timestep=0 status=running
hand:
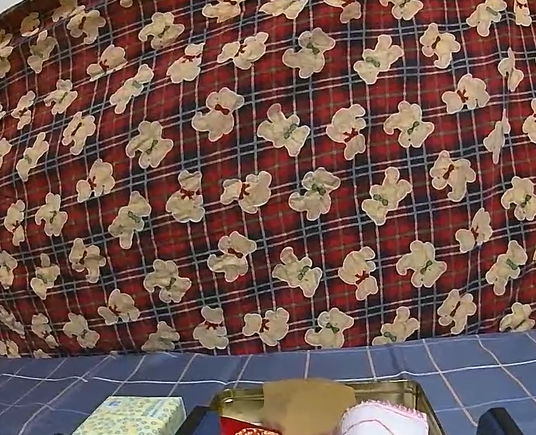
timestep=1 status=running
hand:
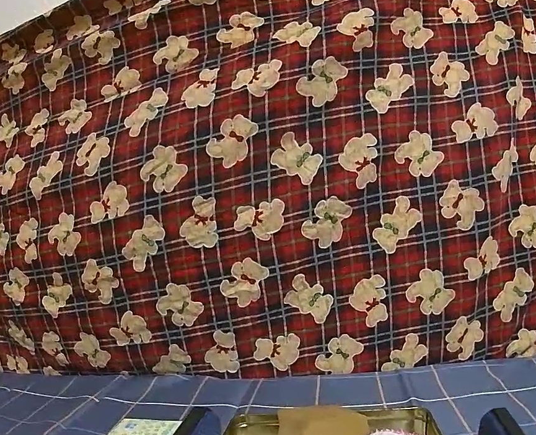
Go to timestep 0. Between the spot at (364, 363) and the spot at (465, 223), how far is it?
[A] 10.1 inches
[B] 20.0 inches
[A]
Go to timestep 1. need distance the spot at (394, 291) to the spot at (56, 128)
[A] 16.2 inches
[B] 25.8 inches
[B]
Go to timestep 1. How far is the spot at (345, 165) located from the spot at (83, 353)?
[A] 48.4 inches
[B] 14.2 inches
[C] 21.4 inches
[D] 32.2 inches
[C]
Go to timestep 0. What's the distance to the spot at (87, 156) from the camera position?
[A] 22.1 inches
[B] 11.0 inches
[A]
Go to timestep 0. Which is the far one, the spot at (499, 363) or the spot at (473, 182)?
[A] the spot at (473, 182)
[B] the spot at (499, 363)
[A]
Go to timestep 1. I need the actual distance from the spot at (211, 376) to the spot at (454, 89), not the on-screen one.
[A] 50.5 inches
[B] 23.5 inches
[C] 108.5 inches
[B]
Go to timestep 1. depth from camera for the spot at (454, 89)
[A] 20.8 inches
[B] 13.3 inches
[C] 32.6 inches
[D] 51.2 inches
[A]
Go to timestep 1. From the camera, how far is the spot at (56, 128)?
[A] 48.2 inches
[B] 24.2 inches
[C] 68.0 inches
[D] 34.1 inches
[B]
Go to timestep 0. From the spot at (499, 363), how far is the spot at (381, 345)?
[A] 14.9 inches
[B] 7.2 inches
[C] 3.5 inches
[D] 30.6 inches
[B]
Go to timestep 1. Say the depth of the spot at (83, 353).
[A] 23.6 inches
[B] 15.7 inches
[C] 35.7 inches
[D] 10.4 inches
[A]
